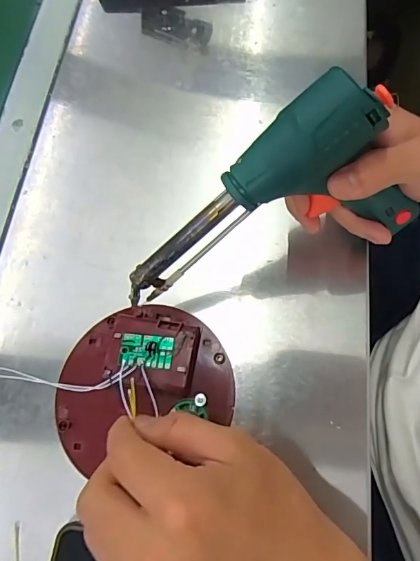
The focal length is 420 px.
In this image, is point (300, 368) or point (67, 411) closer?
point (67, 411)

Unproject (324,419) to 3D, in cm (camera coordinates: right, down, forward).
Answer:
(19.8, 23.5, 73.1)

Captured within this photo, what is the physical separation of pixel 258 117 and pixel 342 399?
0.546 metres

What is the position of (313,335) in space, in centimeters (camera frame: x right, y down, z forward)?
(19.0, 9.9, 76.7)

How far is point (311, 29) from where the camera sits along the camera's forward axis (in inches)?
16.11

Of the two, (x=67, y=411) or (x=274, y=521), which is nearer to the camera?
(x=274, y=521)

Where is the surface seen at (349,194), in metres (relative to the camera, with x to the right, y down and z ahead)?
(0.078, -0.048, 0.225)

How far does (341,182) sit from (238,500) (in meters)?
0.166

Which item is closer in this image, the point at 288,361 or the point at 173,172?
the point at 173,172

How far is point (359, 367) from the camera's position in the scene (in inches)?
29.50

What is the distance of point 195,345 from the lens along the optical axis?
299mm

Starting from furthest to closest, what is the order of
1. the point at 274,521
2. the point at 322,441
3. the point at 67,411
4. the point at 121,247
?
the point at 322,441 > the point at 121,247 > the point at 67,411 > the point at 274,521

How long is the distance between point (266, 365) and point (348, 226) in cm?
51.5

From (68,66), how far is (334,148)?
1.070 ft

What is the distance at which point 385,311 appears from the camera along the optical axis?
16.08 inches

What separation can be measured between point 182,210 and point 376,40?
2.457 feet

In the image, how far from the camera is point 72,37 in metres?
0.429

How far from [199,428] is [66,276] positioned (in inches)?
6.97

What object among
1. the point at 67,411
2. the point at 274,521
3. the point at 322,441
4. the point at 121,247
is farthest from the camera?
the point at 322,441

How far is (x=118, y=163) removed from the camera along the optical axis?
0.371 meters

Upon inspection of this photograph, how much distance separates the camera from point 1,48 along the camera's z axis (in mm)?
478

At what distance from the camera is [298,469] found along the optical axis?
0.949 ft

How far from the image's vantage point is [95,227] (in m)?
0.356
